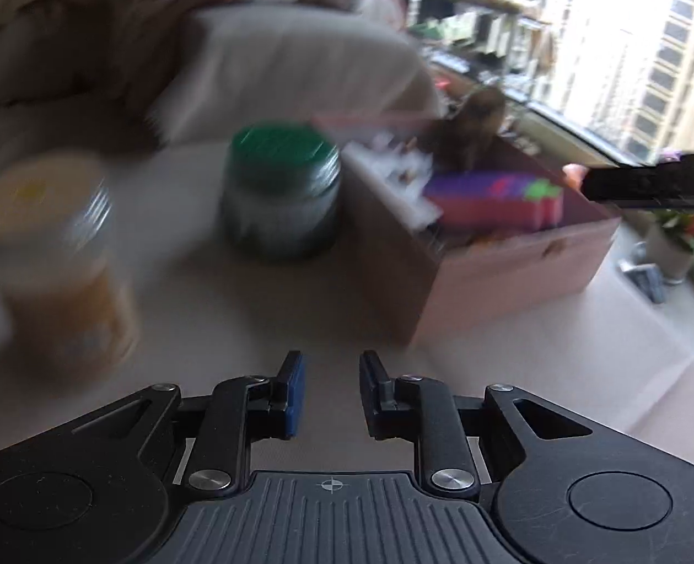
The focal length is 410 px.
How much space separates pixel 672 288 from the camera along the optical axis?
1339mm

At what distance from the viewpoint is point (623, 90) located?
72.22 inches

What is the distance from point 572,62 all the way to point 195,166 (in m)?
2.562

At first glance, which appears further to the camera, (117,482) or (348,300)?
(348,300)

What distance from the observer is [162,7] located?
48.5 centimetres

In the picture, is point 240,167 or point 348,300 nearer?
point 240,167

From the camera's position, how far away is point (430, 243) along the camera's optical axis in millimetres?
207

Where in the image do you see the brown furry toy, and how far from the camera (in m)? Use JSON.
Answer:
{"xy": [467, 131], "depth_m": 0.367}

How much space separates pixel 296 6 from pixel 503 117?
0.310 m

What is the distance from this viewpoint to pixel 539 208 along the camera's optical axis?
28.5cm

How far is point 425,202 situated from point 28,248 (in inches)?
10.45

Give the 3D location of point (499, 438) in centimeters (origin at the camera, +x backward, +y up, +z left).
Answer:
(-7.8, -3.3, -3.2)

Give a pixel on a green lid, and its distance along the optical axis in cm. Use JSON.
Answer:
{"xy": [281, 188], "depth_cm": 23.0}

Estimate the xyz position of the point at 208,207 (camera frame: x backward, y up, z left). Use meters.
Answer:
(-0.318, 0.060, 0.112)

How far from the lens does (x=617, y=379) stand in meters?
0.245

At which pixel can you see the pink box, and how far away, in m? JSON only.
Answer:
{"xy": [505, 276], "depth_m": 0.234}

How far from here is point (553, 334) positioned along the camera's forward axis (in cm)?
27.0

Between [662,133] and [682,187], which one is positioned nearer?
[682,187]

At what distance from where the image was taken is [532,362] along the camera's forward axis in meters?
0.249

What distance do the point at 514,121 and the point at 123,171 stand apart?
2.342 m

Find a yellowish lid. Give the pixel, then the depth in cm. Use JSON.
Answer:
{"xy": [35, 195], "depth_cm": 13.9}
